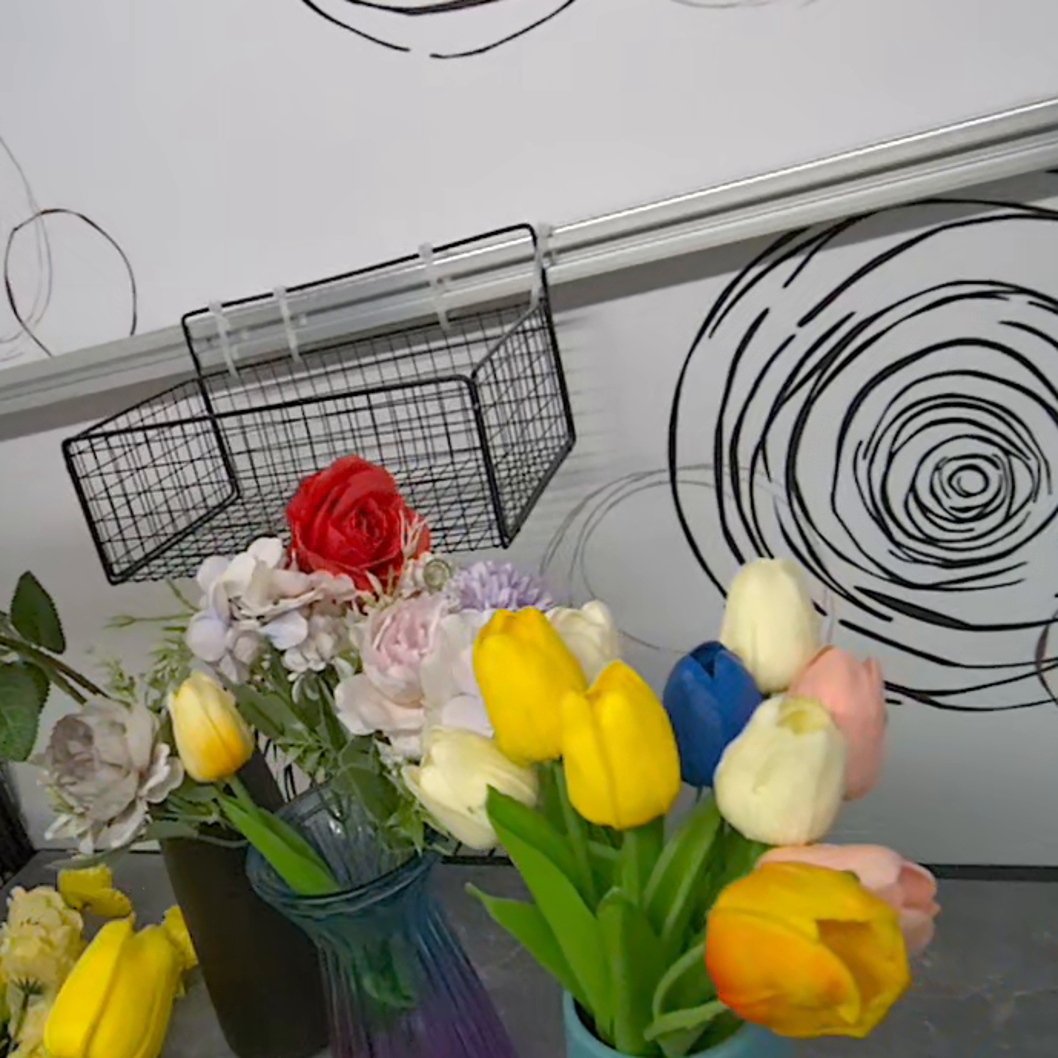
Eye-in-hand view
If the image were flipped left-to-right, on which side of the leaf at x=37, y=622 would the bloom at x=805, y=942 be, right or left?
Left.

To keep a tool well away from the leaf, on which side of the bloom should it wait, left or right in the image?
Right.

If y grows downward from the top of the photo, does the leaf have a bigger y than the bloom?
No.

If the screen darkens row by row starting at the top, which of the bloom or the leaf goes dark first?
The leaf.

With two side-by-side cameras at this spot, which would have the bigger pixel offset between views: the leaf or the bloom?
The bloom.

Which of the leaf or the bloom could a straight wire from the camera reach using the shorter length?
The bloom.

